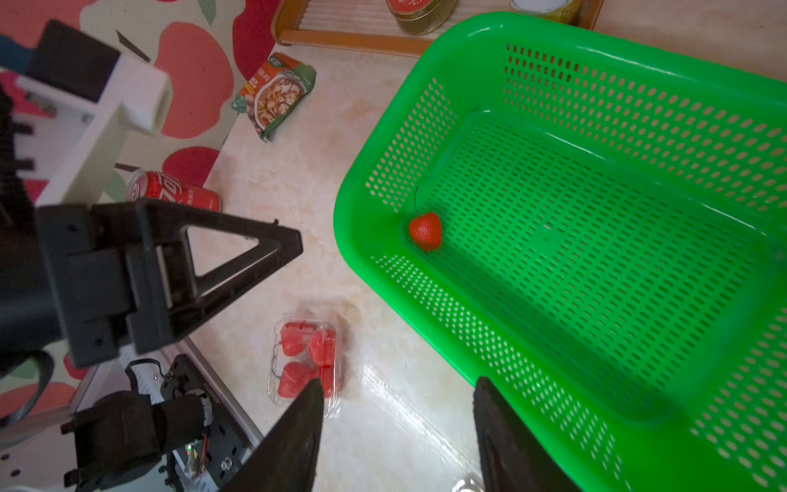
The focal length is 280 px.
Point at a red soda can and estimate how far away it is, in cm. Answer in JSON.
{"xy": [148, 183], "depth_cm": 40.2}
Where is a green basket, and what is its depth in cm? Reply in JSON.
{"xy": [591, 154], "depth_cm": 29.2}
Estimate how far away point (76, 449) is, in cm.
27.6
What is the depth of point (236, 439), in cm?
38.1
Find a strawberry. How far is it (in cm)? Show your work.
Position in the image: (424, 228)
Edges: (420, 216), (433, 249)
Apparent span = sqrt((433 - 420)^2 + (249 - 216)^2) = 35 px
Actual span ≈ 3.9 cm
Depth = focal length * actual span / apparent span = 280 * 3.9 / 35 = 31.2 cm
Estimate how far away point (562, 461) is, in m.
0.178
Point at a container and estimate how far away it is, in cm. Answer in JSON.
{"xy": [411, 17], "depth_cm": 39.2}
